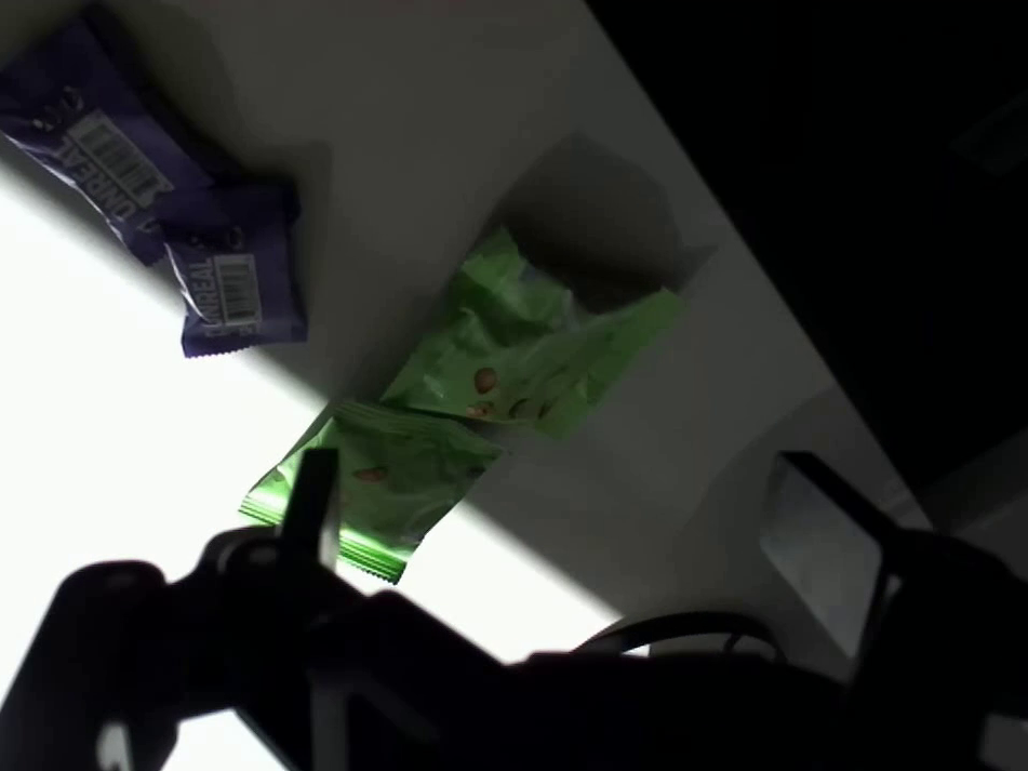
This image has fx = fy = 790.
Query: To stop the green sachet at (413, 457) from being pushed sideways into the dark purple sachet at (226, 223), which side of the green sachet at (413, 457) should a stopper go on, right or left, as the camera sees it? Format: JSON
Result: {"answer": "left"}
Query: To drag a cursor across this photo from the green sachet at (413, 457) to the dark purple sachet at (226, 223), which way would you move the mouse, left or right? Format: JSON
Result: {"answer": "left"}
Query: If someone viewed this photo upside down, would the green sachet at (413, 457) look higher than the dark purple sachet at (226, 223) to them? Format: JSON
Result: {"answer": "yes"}
